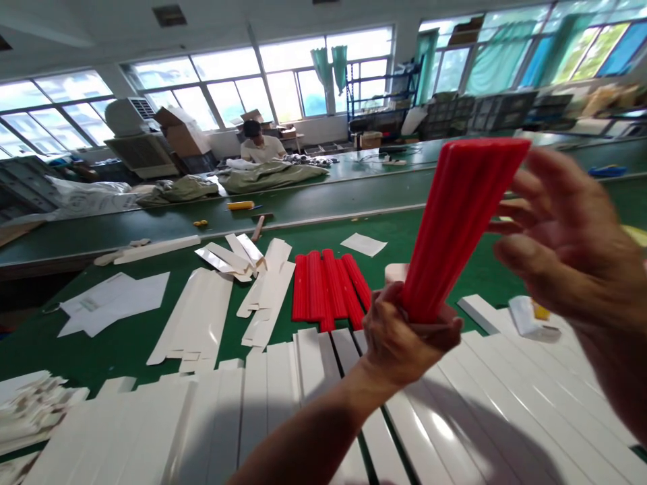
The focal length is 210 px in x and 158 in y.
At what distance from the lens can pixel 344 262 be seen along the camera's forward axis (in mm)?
763

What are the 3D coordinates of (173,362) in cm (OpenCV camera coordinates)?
(-37.9, 40.2, 52.0)

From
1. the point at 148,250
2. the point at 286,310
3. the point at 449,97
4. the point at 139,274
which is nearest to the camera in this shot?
the point at 286,310

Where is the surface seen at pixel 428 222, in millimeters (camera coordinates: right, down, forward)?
(73, -19, 146)

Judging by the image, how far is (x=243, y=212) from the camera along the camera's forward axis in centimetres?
124.9

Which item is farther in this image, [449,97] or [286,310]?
[449,97]

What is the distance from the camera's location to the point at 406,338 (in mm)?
218

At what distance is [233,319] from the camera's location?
623 millimetres

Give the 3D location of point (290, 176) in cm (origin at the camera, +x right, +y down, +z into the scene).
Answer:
(-25.9, -67.9, 157.0)

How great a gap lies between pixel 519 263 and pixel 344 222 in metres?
0.885

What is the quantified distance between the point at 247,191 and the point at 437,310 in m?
1.569

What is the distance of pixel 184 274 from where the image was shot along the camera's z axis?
32.23 inches

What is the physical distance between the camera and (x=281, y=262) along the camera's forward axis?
0.726 metres

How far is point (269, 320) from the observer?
0.587 meters

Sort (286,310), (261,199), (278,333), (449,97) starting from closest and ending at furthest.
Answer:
(278,333), (286,310), (261,199), (449,97)

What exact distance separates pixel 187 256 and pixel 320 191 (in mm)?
1045

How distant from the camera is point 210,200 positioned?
5.186ft

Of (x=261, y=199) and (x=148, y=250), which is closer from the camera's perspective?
(x=148, y=250)

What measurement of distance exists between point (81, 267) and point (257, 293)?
3.180ft

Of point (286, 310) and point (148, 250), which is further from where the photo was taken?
point (148, 250)

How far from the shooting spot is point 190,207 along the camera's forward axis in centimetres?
147.5

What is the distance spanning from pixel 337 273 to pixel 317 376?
35.7 cm

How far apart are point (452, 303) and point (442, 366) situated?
0.798 feet
